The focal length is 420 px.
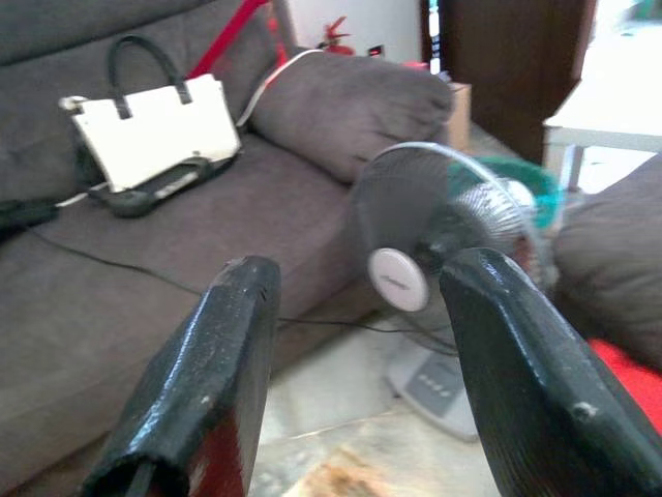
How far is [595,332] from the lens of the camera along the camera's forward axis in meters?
0.413

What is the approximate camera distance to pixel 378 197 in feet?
2.030

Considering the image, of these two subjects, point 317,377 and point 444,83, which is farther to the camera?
point 317,377

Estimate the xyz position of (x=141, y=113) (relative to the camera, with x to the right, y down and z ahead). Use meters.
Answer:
(-0.394, -0.275, 0.865)

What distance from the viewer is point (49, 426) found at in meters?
0.641

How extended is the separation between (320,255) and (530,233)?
37.6cm

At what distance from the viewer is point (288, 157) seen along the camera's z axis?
895 millimetres

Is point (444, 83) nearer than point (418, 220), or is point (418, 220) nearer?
point (418, 220)

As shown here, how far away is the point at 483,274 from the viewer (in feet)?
0.279

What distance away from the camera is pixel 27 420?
0.623 m

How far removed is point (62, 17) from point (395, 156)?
82.8 cm

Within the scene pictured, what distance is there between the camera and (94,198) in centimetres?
88.8

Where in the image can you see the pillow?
(632, 385)

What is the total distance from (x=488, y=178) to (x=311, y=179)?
1.266ft

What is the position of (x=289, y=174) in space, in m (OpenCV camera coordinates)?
(-0.085, -0.144, 0.836)

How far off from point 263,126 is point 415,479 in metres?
0.823

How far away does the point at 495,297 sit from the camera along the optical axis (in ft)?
0.247

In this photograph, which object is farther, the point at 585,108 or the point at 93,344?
the point at 585,108
